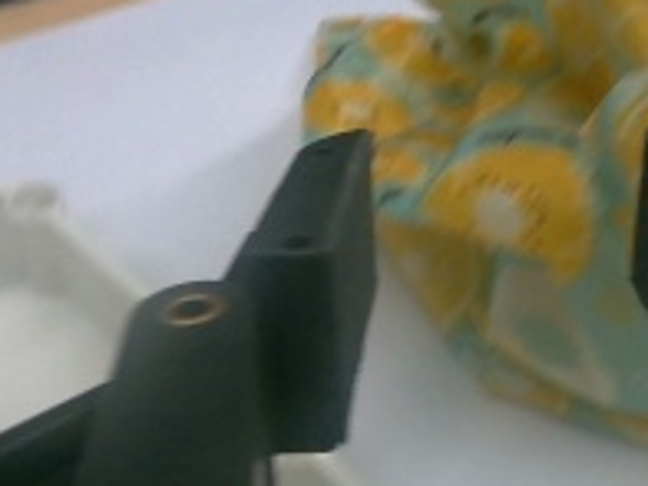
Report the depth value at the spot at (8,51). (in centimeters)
I'd estimate 36.7 cm.
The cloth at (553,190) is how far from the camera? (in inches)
Roughly 6.9 in.
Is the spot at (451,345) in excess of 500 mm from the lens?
No
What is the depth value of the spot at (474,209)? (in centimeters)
18.6 cm.
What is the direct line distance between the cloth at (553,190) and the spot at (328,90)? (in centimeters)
Approximately 13.6 cm.
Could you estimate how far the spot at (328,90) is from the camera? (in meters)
0.290 m.
